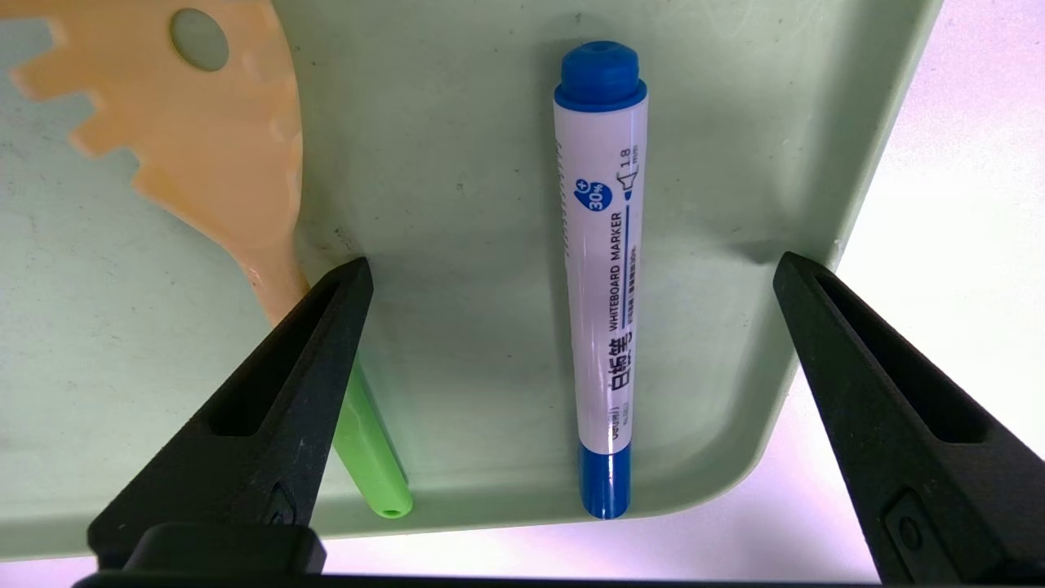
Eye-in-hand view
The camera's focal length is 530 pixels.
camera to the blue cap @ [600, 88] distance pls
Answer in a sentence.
The blue cap @ [600, 88] lies at roughly 84 millimetres from the camera.

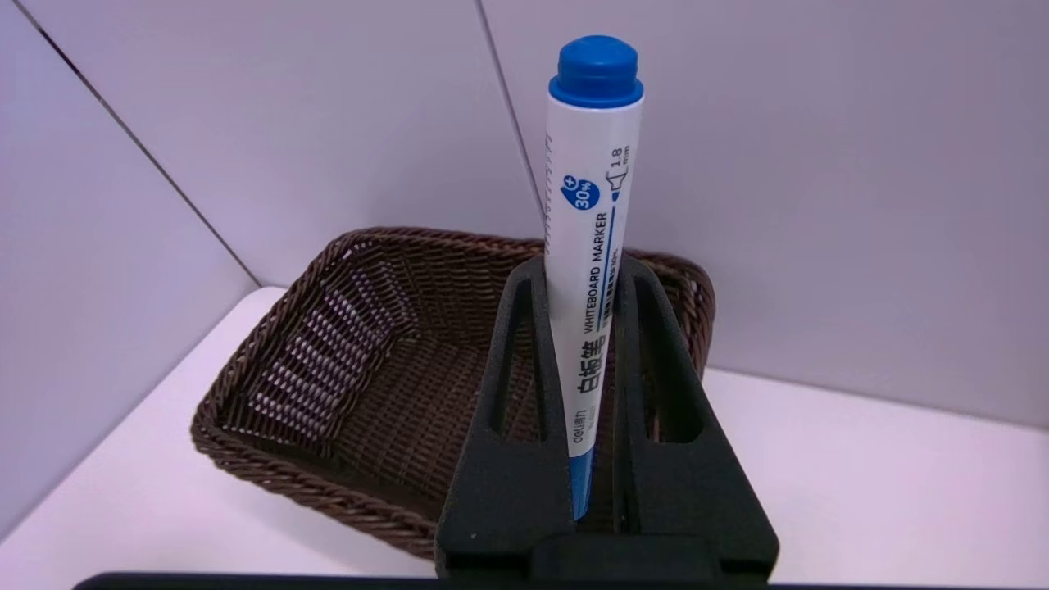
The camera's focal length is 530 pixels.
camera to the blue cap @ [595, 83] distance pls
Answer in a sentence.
The blue cap @ [595, 83] lies at roughly 89 millimetres from the camera.

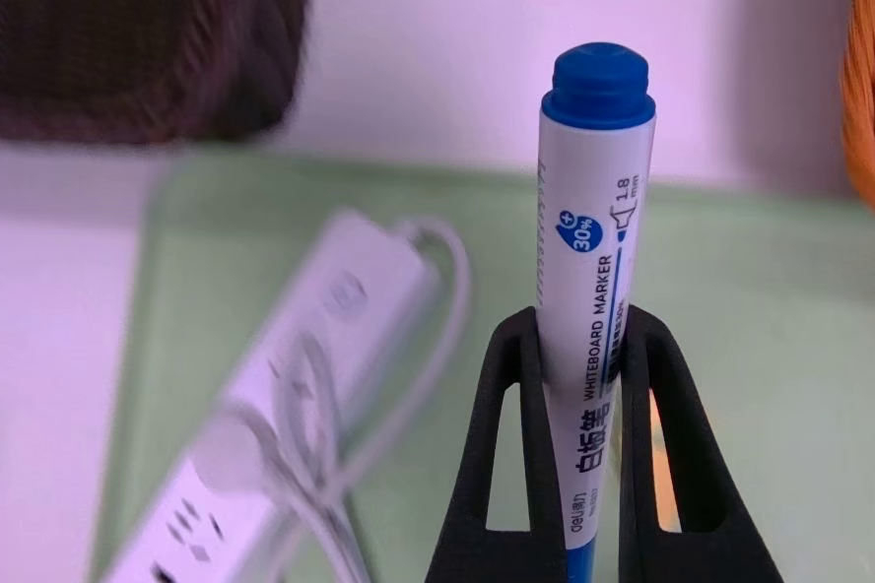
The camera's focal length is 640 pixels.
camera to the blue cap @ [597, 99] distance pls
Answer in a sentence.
The blue cap @ [597, 99] lies at roughly 81 millimetres from the camera.

